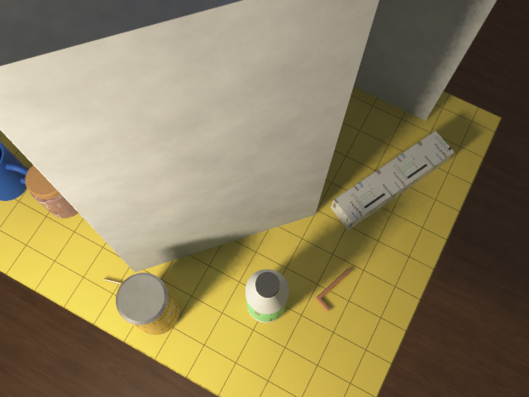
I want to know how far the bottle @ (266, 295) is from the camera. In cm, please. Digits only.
70.7
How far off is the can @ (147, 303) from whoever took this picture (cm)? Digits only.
72.6
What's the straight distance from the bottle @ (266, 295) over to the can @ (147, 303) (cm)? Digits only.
15.0
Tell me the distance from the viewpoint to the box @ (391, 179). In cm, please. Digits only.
87.5
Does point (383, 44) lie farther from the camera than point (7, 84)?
yes
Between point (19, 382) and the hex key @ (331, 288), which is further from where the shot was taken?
point (19, 382)
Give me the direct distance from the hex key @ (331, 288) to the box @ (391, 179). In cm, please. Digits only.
18.6
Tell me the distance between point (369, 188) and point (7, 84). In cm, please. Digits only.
59.6
